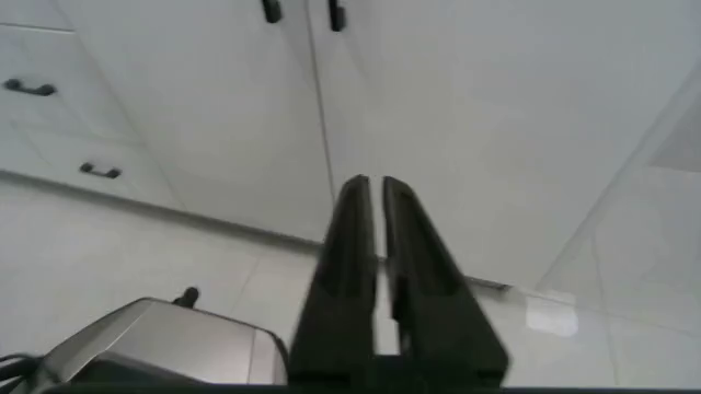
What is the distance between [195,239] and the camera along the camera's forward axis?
905mm

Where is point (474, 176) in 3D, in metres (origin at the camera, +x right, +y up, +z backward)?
(0.189, 0.027, -0.539)

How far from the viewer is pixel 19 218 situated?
1.00 m

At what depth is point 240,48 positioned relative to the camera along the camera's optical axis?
47.6cm

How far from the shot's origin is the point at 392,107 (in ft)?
1.60

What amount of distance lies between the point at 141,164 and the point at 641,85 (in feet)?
2.86

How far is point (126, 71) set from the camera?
22.48 inches

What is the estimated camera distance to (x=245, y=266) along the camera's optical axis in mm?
845

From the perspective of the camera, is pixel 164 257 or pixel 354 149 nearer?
pixel 354 149

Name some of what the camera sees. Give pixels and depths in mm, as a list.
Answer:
- cabinet doors (333,131): 554 mm

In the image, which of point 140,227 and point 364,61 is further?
point 140,227

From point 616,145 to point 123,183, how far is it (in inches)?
39.29

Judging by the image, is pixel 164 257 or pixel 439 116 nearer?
pixel 439 116

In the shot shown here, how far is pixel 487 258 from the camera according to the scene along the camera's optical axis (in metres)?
0.70

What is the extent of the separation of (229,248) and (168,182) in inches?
8.31

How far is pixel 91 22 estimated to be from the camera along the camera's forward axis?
51.1 cm

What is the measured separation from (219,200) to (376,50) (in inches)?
21.25

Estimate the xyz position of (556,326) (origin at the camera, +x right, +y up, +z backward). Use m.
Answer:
(0.435, -0.277, -0.742)
